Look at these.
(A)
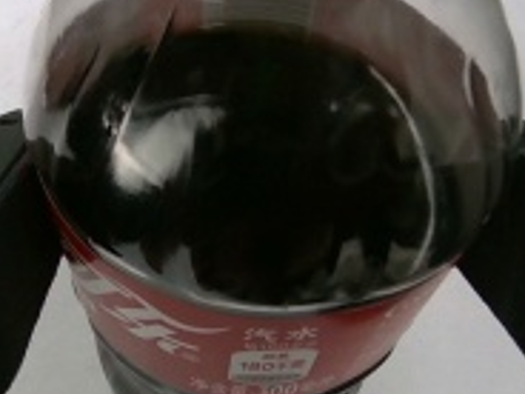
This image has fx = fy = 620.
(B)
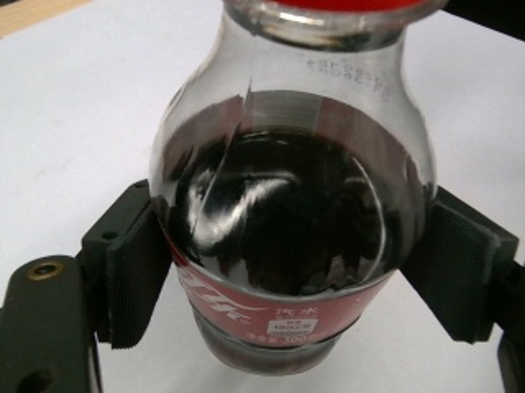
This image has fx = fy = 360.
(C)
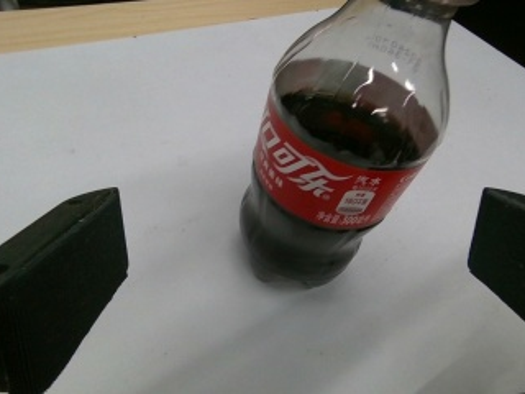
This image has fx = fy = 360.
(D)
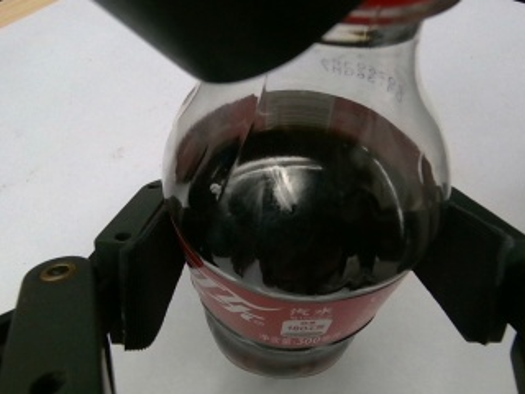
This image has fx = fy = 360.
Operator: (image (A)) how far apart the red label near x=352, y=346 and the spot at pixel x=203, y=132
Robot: Around 4cm.
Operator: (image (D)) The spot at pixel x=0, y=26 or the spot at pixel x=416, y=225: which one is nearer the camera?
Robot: Pretty sure it's the spot at pixel x=416, y=225.
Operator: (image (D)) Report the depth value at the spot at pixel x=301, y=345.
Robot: 9cm.
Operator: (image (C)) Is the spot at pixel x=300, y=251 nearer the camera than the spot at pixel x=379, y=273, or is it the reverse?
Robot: It's the spot at pixel x=300, y=251.
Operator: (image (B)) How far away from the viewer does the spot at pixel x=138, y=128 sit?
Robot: I'd say 28cm.
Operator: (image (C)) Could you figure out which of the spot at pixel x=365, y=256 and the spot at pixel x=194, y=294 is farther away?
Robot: The more distant is the spot at pixel x=365, y=256.
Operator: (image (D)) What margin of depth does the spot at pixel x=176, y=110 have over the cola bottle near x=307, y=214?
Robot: By about 21cm.
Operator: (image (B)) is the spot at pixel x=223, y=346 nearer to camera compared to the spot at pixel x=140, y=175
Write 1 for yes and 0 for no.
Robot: 1
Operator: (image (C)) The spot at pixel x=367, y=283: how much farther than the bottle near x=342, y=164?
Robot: Around 8cm deeper.
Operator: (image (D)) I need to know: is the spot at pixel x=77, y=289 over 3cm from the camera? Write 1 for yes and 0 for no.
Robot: 1
